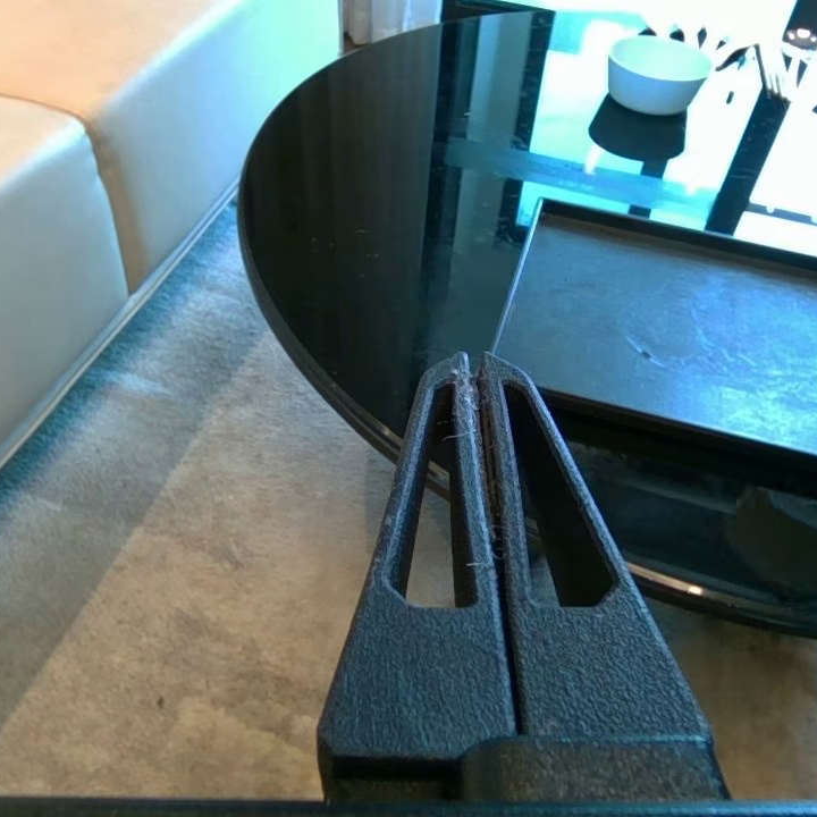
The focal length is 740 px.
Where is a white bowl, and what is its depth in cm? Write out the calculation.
Location: (659, 69)
Opposite edges: (608, 71), (705, 80)
Span in the image = √((705 - 608)² + (80 - 71)²) = 97 px
Physical span ≈ 10.6 cm
Depth = focal length · physical span / span in the image = 740 · 10.6 / 97 = 80.9 cm
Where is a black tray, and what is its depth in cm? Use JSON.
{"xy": [730, 344], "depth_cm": 56.1}
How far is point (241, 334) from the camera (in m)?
1.192
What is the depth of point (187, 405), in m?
1.085
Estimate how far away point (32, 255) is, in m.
0.793
